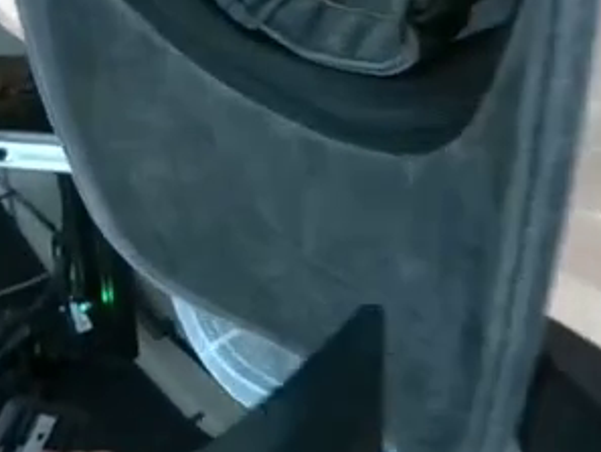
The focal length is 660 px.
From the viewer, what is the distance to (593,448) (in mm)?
67

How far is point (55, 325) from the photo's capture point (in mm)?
625

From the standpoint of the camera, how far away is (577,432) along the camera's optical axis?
0.072 meters

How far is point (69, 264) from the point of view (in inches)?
25.25

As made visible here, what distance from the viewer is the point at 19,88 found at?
1.657 feet

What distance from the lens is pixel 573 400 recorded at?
0.238 ft

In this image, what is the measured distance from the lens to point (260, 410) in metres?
0.072

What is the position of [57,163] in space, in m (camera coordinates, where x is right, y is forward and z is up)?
(-0.166, 0.484, 0.043)

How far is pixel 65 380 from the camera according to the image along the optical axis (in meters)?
0.638

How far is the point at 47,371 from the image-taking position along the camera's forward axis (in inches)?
24.57
